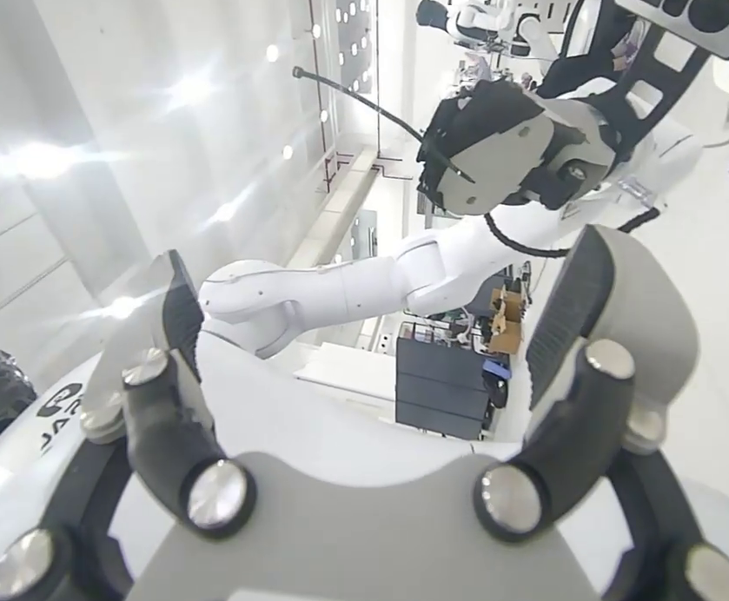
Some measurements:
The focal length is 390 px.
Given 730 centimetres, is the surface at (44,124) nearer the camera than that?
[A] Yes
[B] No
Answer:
A
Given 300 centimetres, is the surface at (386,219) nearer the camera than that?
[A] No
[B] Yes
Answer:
A
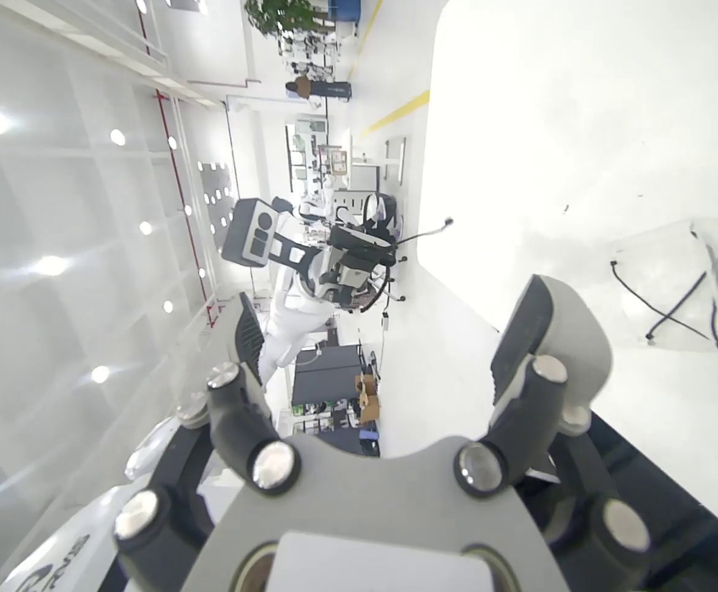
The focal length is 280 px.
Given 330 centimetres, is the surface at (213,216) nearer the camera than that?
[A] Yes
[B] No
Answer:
B
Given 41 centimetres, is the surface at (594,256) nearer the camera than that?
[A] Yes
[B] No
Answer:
A
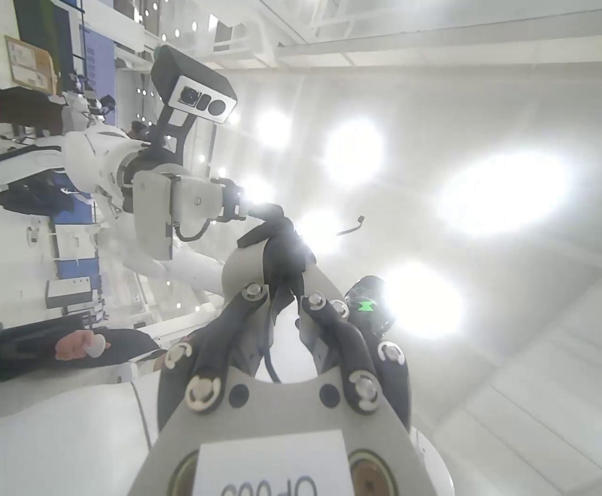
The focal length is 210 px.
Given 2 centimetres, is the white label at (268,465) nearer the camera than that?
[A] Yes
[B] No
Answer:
B
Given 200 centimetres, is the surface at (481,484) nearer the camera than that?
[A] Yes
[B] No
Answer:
B
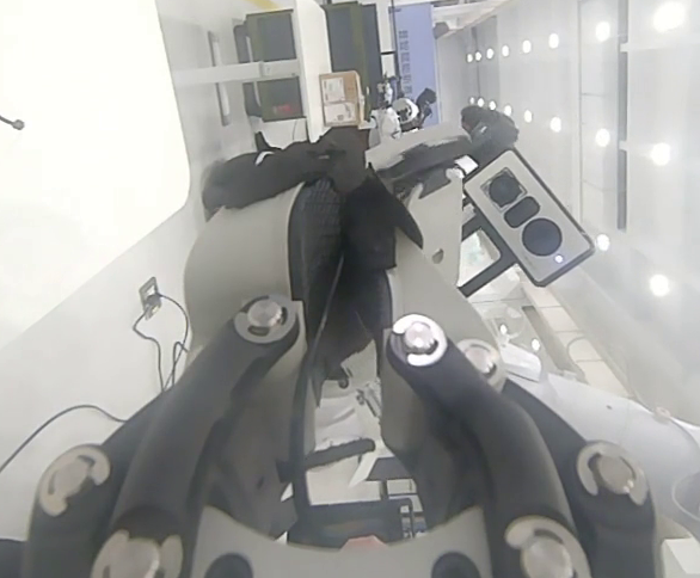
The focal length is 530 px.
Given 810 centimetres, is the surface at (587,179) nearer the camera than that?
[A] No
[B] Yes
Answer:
B
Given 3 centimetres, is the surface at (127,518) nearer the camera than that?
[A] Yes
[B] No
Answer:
B
